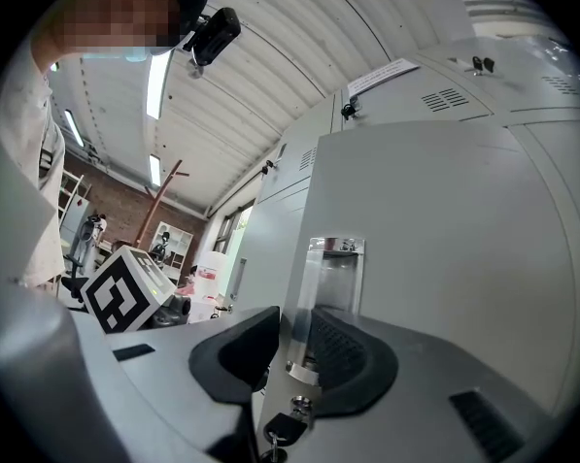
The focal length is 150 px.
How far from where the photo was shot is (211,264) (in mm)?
1325

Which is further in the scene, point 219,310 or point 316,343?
point 219,310

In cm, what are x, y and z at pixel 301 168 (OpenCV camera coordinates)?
(2.7, -15.2, 33.6)

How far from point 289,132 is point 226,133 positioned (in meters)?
1.787

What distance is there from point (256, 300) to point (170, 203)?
4.711 m

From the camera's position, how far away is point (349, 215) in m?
0.123

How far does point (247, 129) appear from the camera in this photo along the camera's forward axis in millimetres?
1684

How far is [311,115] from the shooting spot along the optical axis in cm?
46.6

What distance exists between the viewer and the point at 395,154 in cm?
11.9

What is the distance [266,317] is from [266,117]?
2.020 meters

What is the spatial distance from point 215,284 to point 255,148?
1870 millimetres

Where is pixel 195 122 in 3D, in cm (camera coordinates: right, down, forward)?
(-134.5, -155.2, 161.6)

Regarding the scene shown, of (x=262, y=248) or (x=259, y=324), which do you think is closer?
(x=259, y=324)

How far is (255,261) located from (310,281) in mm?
224

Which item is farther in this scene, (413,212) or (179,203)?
(179,203)

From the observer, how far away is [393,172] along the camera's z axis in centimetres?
11.6

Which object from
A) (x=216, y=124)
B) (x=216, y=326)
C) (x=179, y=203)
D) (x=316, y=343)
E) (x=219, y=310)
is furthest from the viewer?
(x=179, y=203)

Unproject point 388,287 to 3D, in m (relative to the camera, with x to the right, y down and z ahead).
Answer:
(0.073, 0.042, 0.092)

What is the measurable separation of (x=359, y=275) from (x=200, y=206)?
4.995 m

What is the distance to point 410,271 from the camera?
0.088 metres

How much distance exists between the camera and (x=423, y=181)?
0.101 m

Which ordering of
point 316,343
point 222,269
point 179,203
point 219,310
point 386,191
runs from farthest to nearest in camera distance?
point 179,203
point 222,269
point 219,310
point 386,191
point 316,343

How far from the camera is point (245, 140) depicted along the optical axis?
1.852 meters
